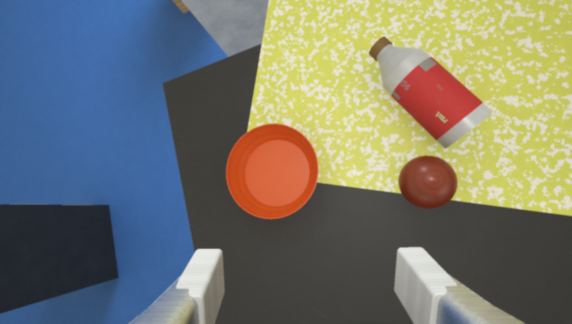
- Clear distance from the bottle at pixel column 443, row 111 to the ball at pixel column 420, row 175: 0.016 m
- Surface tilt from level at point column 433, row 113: 45 degrees
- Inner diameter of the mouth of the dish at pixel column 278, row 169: 0.134 m
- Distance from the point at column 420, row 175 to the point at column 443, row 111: 0.081 m
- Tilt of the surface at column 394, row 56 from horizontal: 34 degrees
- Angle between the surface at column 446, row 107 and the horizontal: 20 degrees
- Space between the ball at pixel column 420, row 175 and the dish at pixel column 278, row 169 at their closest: 0.103 m
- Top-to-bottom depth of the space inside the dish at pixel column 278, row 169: 0.032 m
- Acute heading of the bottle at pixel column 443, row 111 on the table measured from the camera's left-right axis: 51 degrees
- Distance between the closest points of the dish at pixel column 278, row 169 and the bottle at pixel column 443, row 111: 0.125 m
